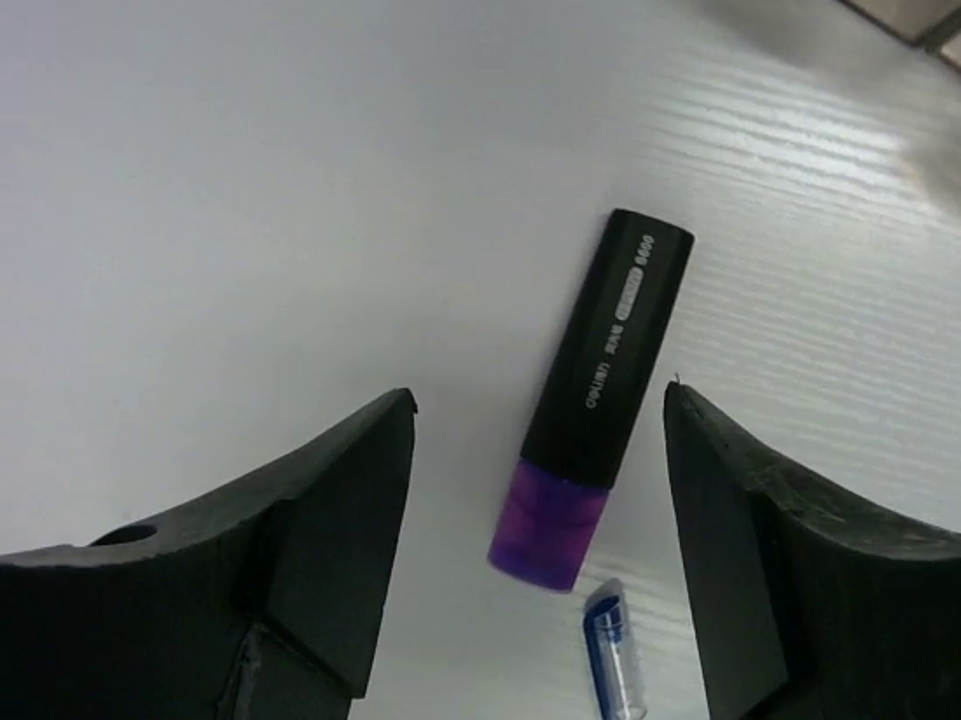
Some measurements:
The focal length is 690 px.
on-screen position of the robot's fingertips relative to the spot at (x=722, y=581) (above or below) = above
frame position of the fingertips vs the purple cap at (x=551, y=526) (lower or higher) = higher
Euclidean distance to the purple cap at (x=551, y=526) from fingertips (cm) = 5.2
